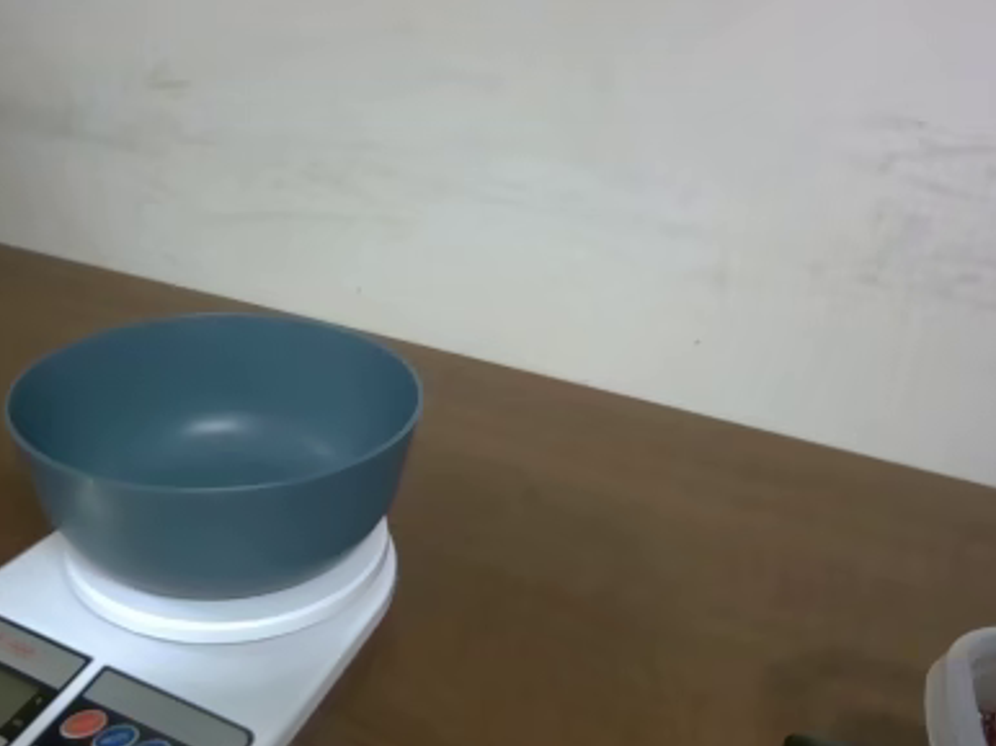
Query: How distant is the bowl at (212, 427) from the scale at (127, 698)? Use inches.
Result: About 6 in.
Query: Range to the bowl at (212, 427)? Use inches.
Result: About 17 in.
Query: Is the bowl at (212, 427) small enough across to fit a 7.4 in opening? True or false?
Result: True.
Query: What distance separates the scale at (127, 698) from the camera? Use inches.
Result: About 12 in.
